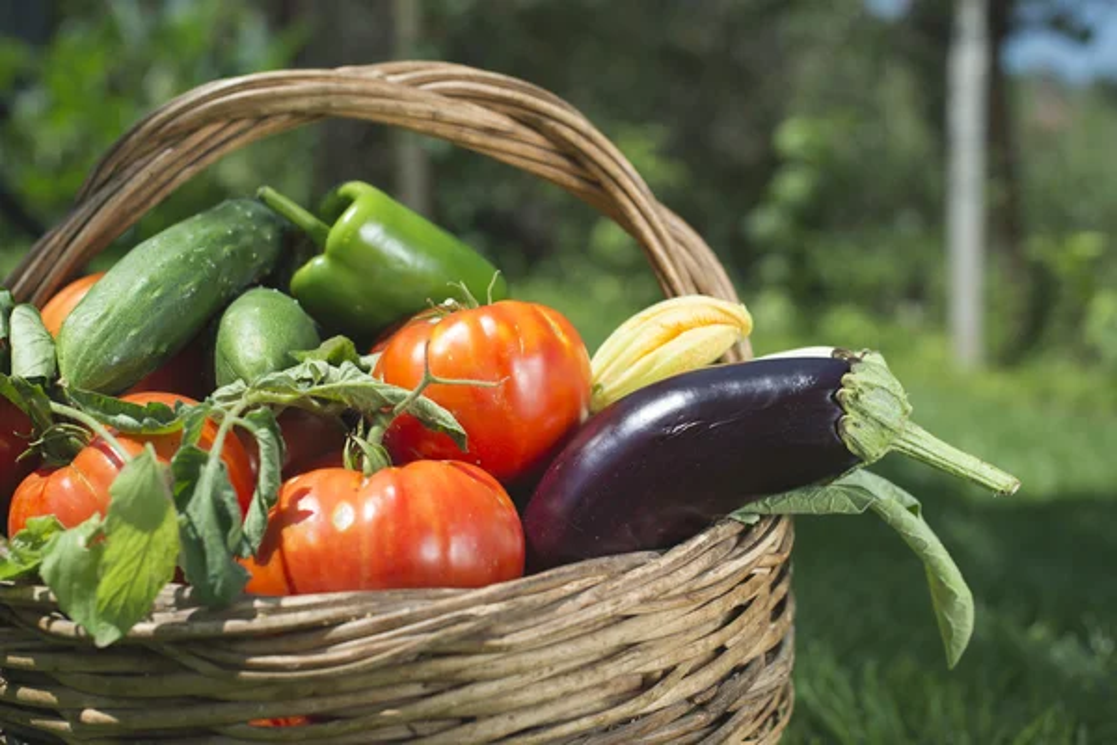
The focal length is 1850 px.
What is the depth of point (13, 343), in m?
0.76
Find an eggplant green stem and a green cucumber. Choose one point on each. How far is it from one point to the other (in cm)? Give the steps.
Eggplant green stem: at (896, 425), depth ≈ 72.1 cm
Green cucumber: at (166, 295), depth ≈ 78.7 cm
Gap in the image plane ≈ 30.4 cm
Depth gap = 78.7 - 72.1 = 6.6 cm
Total distance = √(gap in the image plane² + depth gap²) = √(30.4² + 6.6²) = 31.1 cm
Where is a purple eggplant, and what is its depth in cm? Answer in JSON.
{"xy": [725, 449], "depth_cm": 72.0}
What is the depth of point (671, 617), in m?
0.67
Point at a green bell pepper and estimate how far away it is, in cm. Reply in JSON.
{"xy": [378, 261], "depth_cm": 82.5}
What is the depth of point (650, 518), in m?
0.72
